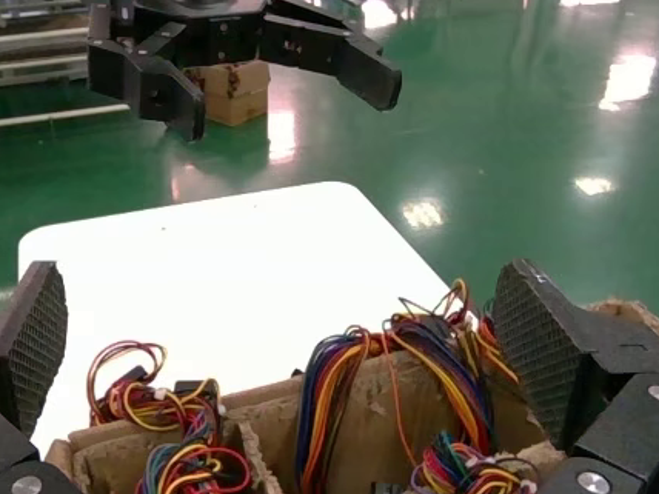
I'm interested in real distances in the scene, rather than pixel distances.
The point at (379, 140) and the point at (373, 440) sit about 2.35 metres from each other.
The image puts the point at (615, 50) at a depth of 3.67 metres.
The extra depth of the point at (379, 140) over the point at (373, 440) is 2.28 metres.
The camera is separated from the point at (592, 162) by 2.61 metres.
